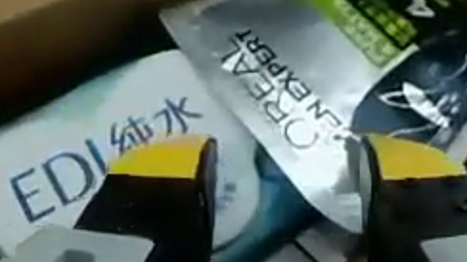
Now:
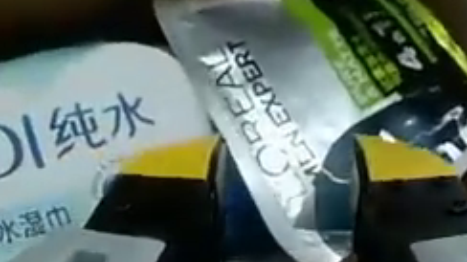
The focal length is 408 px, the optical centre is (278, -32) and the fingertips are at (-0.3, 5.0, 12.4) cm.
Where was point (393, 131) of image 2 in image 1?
[416, 81]
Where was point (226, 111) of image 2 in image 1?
[247, 97]
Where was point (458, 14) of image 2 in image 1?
out of view
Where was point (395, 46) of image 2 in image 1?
[403, 0]
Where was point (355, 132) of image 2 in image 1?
[377, 92]
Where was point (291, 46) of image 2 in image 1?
[299, 23]
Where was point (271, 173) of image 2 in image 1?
[301, 146]
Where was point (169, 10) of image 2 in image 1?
[176, 18]
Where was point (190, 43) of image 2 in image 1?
[200, 43]
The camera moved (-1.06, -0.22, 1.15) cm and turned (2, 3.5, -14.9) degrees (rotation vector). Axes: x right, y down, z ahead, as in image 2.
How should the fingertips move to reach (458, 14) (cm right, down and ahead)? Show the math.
In image 1: out of view, so can't triangulate
Estimated depth ~ 21.9 cm
Right of the camera ~ 10.5 cm
Down from the camera ~ 2.7 cm
Offset = (right, down, depth) - fingertips = (10.5, 2.7, 21.9) - (-0.3, 5.0, 12.4) = (10.8, -2.3, 9.5) cm
Between the fingers? no
